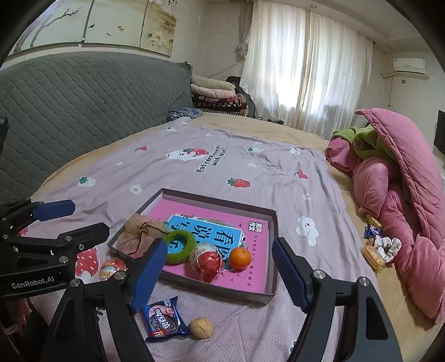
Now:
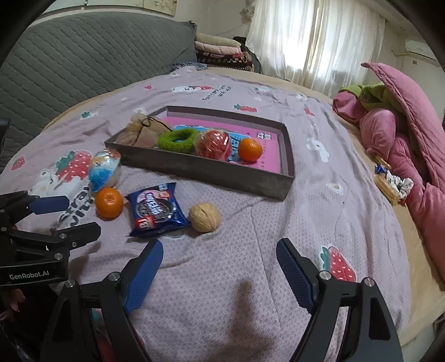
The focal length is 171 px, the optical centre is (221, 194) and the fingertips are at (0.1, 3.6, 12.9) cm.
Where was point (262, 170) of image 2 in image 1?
[248, 291]
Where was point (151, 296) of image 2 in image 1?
out of view
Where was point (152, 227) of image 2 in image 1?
[164, 336]
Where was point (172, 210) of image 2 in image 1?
[177, 325]
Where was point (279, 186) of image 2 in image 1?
[262, 299]
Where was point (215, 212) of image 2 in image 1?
[210, 327]
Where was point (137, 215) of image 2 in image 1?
[152, 328]
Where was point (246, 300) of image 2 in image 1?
out of view
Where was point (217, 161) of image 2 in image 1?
[210, 284]
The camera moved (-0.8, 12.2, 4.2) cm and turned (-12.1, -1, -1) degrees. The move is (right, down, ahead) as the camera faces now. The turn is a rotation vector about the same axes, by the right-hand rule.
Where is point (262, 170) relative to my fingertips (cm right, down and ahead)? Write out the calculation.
In image 1: (248, 291)
Lens distortion: too large to triangulate
Depth ≈ 20.0 cm
Right of the camera ≈ 5.0 cm
Down from the camera ≈ -2.9 cm
Offset = (right, down, depth) - fingertips = (5.0, -2.9, 20.0) - (0.1, 3.6, 12.9) = (4.9, -6.5, 7.1) cm
Between the fingers? no
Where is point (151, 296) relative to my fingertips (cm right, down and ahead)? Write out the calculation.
In image 1: out of view, so can't triangulate
Depth ≈ 12.4 cm
Right of the camera ≈ -6.3 cm
Down from the camera ≈ 9.1 cm
Offset = (right, down, depth) - fingertips = (-6.3, 9.1, 12.4) - (0.1, 3.6, 12.9) = (-6.4, 5.5, -0.5) cm
Between the fingers? no
